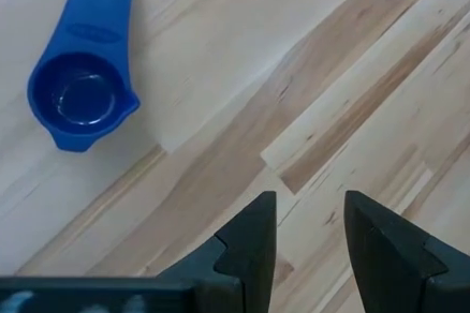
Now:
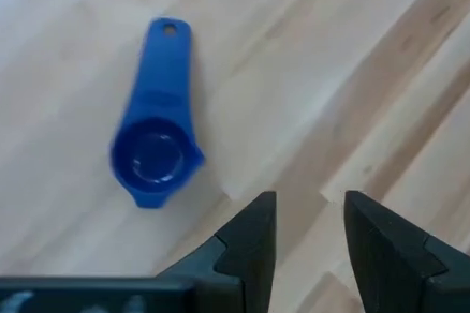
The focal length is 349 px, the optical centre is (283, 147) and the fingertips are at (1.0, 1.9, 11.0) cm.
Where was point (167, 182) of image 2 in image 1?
[94, 126]
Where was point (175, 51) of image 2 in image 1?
out of view
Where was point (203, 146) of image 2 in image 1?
[139, 91]
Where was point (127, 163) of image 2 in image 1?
[49, 99]
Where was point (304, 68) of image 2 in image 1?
[256, 25]
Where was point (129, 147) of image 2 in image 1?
[52, 82]
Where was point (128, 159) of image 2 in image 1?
[50, 95]
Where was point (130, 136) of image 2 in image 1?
[55, 70]
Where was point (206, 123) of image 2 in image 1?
[144, 67]
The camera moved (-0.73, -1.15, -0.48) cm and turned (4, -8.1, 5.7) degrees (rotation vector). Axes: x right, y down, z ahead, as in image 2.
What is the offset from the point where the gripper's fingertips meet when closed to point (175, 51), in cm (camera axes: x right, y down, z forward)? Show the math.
Match in image 1: out of view, so can't triangulate
Depth by eye ≈ 24.2 cm
Right of the camera = (x - centre x) * depth / focal length = (175 - 283) * 24.2 / 349 = -7.5 cm
Down from the camera = (y - centre y) * depth / focal length = (51 - 147) * 24.2 / 349 = -6.7 cm
Offset = (right, down, depth) - fingertips = (-7.5, -6.7, 24.2) - (1.0, 1.9, 11.0) = (-8.5, -8.6, 13.2) cm
Between the fingers? no
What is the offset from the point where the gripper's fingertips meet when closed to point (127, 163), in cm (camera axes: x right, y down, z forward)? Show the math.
Match in image 1: (49, 99)
Lens distortion: small
Corrected for the turn = (49, 99) rotated by (-4, 8.1, -5.7) degrees = (113, 146)
Shift in y = 146 - 163 = -17 px
Pixels from centre = 146 - 147 = -1 px
Depth = (focal length * move down - pixels from centre * move ahead) / shift = (349 * (-1.15) - (-1) * (-0.48)) / (-17) = (-401.35 - 0.48) / (-17) = -401.83 / (-17) = 23.6 cm
Right of the camera = (x - centre x) * depth / focal length = (127 - 283) * 23.6 / 349 = -10.5 cm
Down from the camera = (y - centre y) * depth / focal length = (163 - 147) * 23.6 / 349 = 1.1 cm
Offset = (right, down, depth) - fingertips = (-10.5, 1.1, 23.6) - (1.0, 1.9, 11.0) = (-11.5, -0.8, 12.6) cm
Between the fingers? no
